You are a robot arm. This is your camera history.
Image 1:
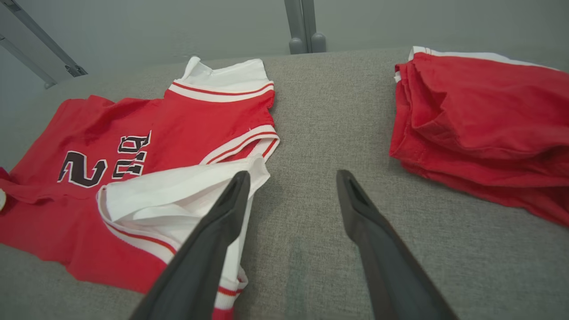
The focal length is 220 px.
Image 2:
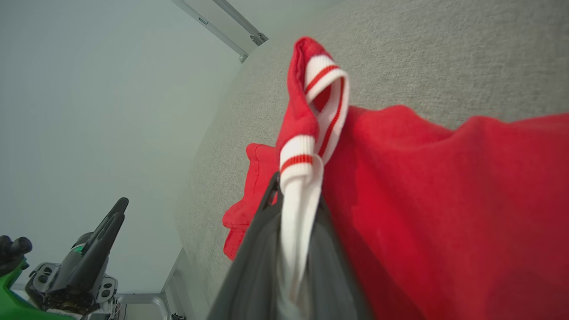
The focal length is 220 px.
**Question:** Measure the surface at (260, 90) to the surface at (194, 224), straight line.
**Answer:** 0.252 m

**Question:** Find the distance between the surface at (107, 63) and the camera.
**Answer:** 0.709 m

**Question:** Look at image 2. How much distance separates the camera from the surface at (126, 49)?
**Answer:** 0.740 m

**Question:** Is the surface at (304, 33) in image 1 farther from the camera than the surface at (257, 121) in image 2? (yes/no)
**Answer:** yes

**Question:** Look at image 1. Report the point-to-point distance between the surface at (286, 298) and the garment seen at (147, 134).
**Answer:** 0.236 m

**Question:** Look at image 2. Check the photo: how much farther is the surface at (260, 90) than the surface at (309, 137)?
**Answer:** 0.274 m

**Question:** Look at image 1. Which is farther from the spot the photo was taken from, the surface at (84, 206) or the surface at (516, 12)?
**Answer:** the surface at (516, 12)

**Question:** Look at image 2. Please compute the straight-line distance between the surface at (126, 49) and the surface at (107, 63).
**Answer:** 0.083 m

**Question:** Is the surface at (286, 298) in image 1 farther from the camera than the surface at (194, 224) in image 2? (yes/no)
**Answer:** no

